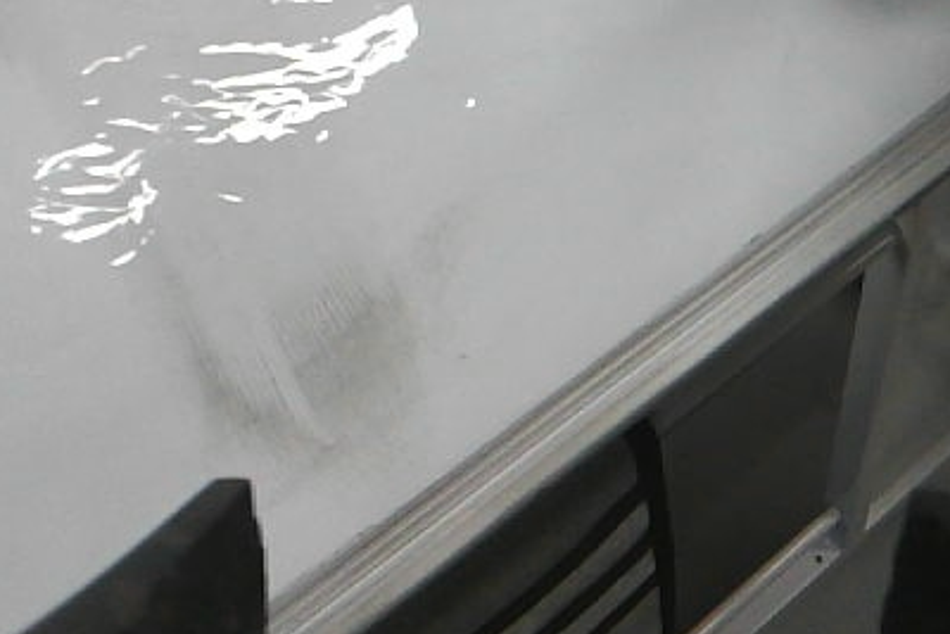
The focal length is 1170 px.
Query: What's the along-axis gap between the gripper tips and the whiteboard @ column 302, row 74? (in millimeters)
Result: 168 millimeters.
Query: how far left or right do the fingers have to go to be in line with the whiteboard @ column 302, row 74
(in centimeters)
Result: Left by 6.1 centimeters.
